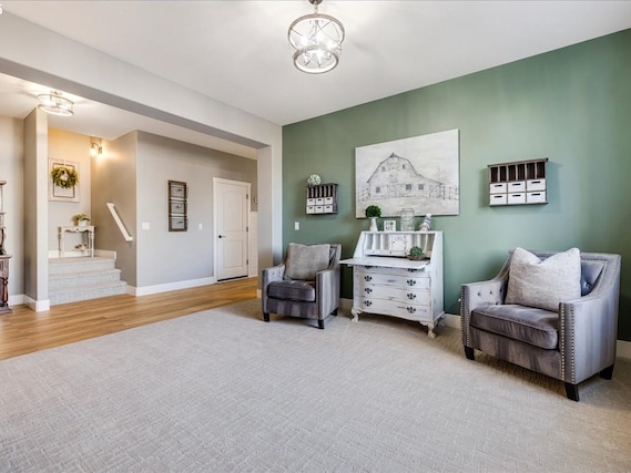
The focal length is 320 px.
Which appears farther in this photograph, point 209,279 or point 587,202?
point 209,279

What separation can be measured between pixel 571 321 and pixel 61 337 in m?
4.17

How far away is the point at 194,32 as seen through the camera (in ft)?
8.24

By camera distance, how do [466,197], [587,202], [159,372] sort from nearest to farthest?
[159,372] < [587,202] < [466,197]

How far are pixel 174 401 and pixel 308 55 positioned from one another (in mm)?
2469

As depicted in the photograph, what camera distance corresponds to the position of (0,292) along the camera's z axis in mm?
4032

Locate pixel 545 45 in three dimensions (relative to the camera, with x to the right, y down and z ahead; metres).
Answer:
(2.00, -1.66, 2.82)

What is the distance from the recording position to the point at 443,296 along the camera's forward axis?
11.4ft

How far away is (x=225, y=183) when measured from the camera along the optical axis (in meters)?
6.40

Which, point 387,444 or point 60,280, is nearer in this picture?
point 387,444

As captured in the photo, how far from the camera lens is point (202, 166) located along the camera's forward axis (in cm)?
596

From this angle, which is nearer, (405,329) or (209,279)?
(405,329)

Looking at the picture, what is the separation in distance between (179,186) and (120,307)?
231 centimetres

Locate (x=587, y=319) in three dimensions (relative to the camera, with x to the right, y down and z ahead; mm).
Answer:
(1660, 509, 1989)

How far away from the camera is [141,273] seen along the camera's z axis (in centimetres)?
498

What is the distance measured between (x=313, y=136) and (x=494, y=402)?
12.1 feet

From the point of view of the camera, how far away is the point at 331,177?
14.1 ft

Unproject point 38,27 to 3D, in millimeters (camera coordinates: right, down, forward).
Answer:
(-2121, -1602, 2351)

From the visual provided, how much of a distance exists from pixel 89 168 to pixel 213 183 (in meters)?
2.29

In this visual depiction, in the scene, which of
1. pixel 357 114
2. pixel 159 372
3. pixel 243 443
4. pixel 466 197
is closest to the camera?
pixel 243 443

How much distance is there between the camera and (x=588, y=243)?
2.76 metres

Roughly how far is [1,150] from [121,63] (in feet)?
9.57

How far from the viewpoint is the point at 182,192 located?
18.4ft
